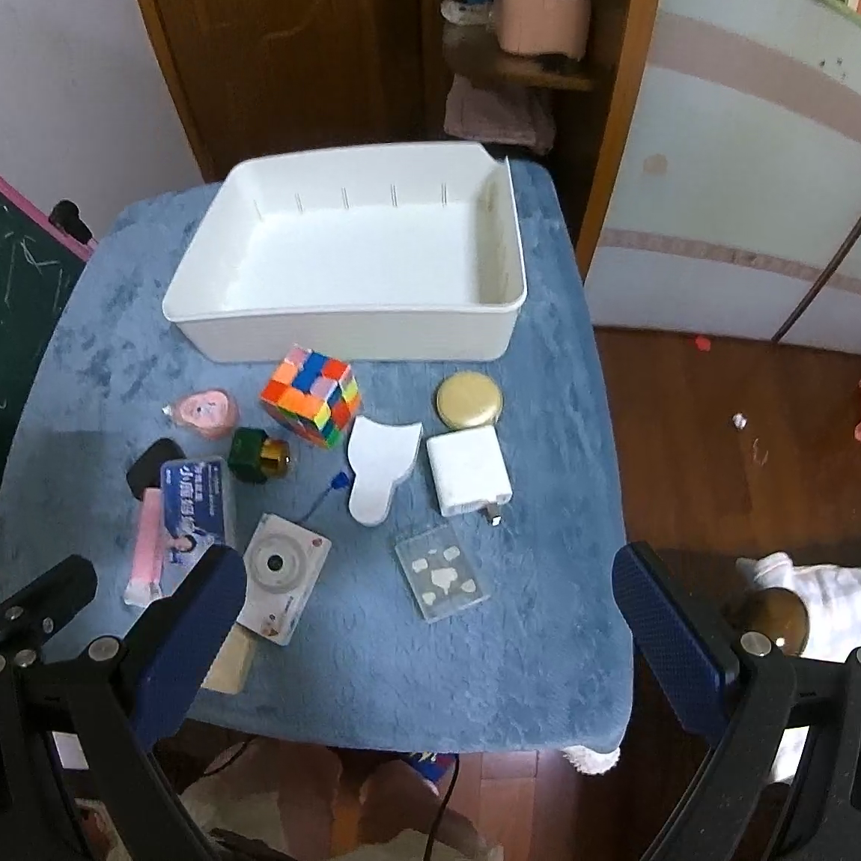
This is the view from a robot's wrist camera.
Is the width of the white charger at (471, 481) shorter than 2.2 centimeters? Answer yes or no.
no

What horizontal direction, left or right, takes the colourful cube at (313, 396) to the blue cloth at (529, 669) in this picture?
right

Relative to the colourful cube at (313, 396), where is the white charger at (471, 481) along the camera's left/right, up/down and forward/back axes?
right by 11.5 centimeters, down by 6.0 centimeters, back by 0.8 centimeters

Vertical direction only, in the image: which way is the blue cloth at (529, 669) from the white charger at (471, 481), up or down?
down

